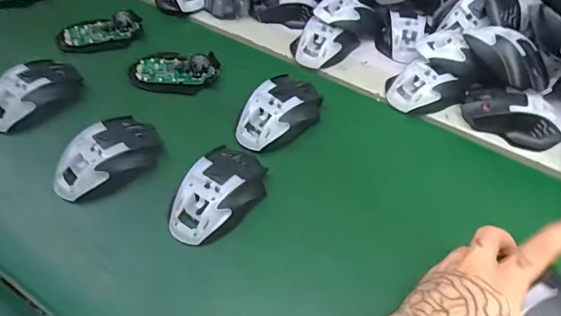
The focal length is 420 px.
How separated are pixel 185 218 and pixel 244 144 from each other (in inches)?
4.29

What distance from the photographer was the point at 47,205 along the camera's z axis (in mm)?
440

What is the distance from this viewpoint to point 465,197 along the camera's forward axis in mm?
512

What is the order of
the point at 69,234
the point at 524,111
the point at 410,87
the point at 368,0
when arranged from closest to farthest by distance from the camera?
the point at 69,234, the point at 524,111, the point at 410,87, the point at 368,0

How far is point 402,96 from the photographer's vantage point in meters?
0.509

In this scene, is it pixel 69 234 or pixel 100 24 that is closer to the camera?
pixel 69 234

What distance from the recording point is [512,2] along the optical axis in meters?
0.509

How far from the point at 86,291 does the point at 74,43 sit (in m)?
0.361

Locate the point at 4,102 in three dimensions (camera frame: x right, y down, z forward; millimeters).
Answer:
(-318, -64, 482)

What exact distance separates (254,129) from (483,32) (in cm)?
29.9

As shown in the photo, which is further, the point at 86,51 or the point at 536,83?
the point at 86,51

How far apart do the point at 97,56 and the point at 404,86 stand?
40.0cm

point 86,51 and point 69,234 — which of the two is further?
point 86,51

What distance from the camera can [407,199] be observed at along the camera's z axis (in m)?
0.517

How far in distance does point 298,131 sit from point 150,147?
0.168 m

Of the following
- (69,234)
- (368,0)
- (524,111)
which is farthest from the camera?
(368,0)

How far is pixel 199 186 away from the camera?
0.409 m

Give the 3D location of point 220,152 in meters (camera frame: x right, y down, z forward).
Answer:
(-0.065, -0.006, 0.450)

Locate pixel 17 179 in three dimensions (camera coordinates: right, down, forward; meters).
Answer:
(-0.292, 0.023, 0.464)

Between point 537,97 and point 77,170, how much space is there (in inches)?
20.11

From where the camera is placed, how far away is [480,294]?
287 millimetres

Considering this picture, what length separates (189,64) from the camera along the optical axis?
1.801 feet

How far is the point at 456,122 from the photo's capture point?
1.656 feet
